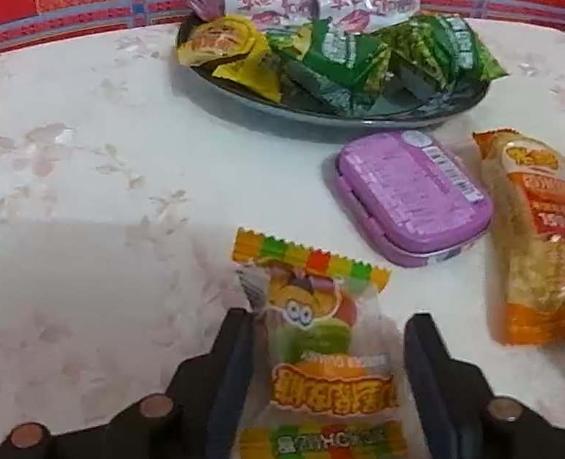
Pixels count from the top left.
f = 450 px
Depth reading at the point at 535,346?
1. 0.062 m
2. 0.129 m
2. 0.129 m
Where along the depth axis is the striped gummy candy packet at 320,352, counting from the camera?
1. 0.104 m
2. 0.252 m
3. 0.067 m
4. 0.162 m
1. 0.104 m
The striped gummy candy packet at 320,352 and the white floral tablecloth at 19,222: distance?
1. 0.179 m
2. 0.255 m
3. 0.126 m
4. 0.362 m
3. 0.126 m
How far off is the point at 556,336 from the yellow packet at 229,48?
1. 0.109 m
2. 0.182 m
2. 0.182 m
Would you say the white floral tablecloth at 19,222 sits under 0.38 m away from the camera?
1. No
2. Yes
2. Yes
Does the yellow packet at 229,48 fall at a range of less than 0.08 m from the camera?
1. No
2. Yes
1. No
